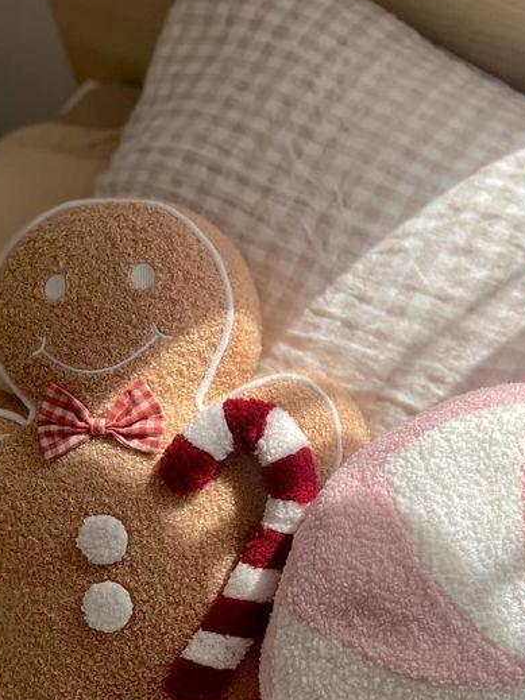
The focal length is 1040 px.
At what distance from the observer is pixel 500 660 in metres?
0.71

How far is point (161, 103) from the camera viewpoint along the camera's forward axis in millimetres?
1184

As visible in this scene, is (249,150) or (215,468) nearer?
(215,468)

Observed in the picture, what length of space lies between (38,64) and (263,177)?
1.00 metres

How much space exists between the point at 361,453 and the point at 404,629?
0.16 meters

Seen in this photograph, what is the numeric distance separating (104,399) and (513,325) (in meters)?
0.38

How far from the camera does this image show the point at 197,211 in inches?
43.3

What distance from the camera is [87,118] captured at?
154 cm

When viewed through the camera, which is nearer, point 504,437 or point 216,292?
point 504,437

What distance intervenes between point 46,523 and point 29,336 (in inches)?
6.8

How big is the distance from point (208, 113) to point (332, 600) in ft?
1.88

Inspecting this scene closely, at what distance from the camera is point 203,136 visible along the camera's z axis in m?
1.12

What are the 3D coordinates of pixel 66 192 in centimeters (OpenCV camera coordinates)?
(-25, -20, 141)

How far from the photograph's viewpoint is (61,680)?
2.83ft

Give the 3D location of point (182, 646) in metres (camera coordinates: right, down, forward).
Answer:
(-0.07, 0.25, 0.85)

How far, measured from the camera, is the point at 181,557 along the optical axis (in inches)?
33.8

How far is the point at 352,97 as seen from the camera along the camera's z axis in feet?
3.55

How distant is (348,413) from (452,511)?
0.69 feet

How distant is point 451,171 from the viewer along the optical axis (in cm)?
103

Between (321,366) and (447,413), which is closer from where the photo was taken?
(447,413)

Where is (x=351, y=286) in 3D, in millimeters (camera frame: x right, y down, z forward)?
(87, -61, 1025)
